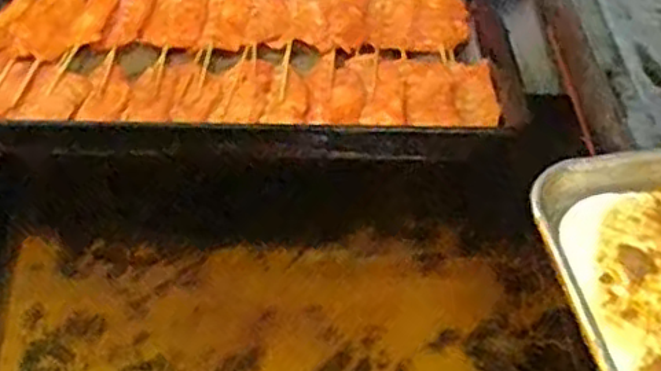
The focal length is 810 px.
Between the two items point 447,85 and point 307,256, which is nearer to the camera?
point 307,256

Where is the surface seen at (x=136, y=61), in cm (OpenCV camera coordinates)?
(-21.4, -13.7, 89.0)

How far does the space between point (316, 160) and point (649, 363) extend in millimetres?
373

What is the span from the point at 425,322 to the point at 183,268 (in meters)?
0.23

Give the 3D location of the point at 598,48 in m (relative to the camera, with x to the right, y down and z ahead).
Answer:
(0.204, -0.104, 0.642)

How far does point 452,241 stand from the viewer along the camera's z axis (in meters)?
0.77

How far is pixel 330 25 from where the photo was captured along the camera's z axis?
3.118 feet

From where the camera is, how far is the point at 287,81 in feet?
2.78

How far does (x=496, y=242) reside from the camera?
0.76 meters

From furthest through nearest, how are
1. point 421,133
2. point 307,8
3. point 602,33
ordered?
point 307,8
point 421,133
point 602,33

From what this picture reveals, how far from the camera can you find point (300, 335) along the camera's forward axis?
691 mm

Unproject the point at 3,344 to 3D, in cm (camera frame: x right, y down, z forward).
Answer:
(-27.8, 13.5, 66.4)

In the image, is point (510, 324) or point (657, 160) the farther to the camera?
point (510, 324)

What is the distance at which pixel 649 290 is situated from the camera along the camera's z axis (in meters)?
0.48

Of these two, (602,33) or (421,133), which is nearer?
(602,33)

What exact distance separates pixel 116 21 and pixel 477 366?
0.58 m

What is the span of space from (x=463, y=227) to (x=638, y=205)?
26.8 cm

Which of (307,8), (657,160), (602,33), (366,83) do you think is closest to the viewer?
(657,160)

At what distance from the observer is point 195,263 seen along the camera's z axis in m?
0.75

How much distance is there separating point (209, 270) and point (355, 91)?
0.24 metres

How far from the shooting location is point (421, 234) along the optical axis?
0.77 m

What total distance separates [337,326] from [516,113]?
260mm

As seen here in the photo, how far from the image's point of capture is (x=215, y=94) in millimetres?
830
